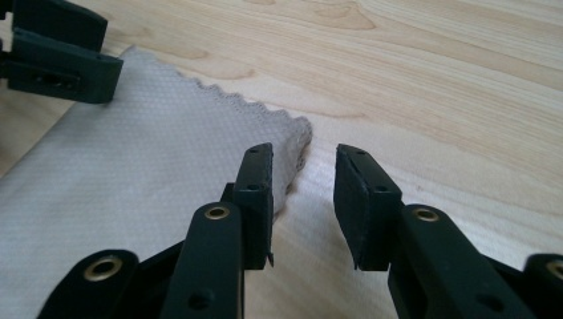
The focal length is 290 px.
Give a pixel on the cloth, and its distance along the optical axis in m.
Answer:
(133,165), 0.141 m
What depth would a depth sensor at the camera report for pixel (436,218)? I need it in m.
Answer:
0.066 m
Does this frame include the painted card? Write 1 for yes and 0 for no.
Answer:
0
